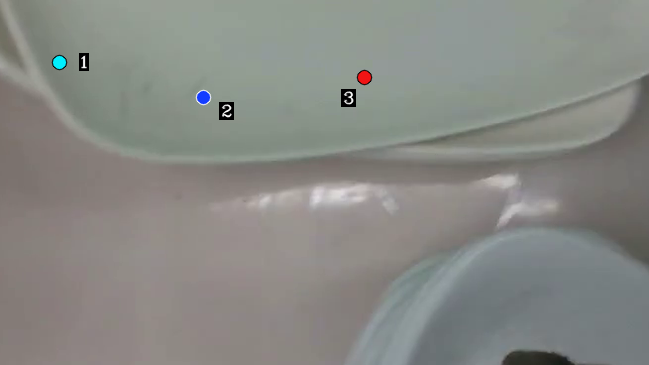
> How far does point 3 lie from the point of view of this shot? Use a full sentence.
The camera sees point 3 at a depth of 29.8 cm.
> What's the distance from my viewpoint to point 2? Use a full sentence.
The depth of point 2 is 27.3 cm.
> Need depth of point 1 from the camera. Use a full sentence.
The z-distance from the camera to point 1 is 25.0 cm.
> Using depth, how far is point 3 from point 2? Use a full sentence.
The vector from point 3 to point 2 has a length of 5.7 cm.
